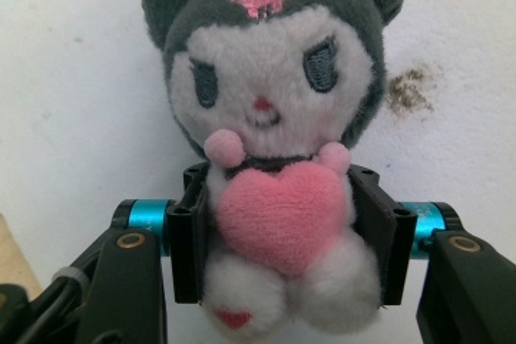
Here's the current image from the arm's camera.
| the pink heart at 283,220 depth | 6.4 centimetres. |
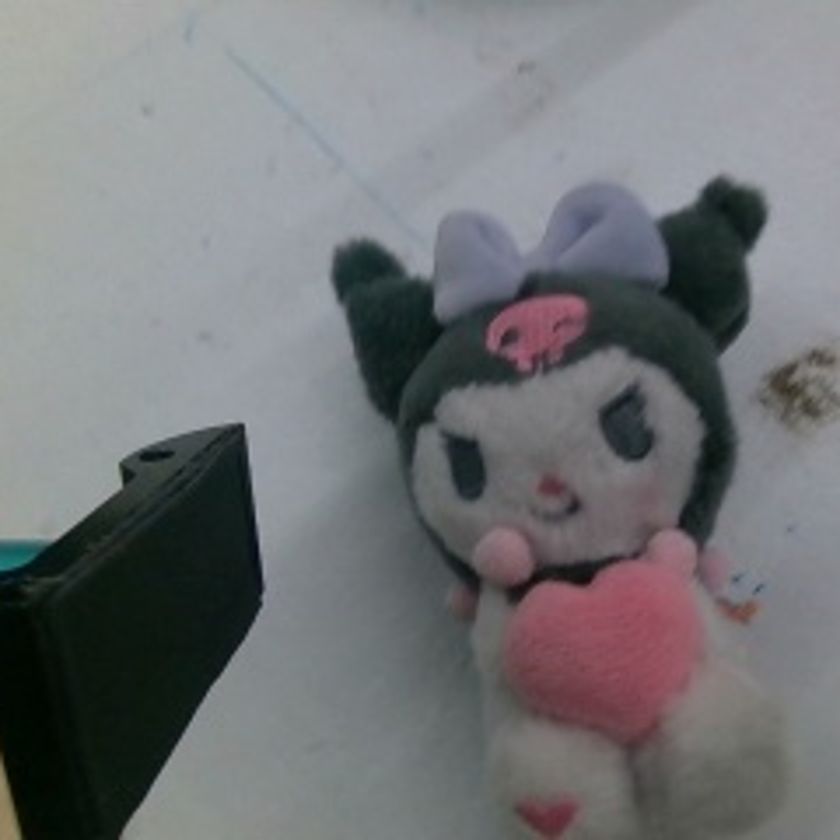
| the plush toy at 540,358 depth | 12.8 centimetres. |
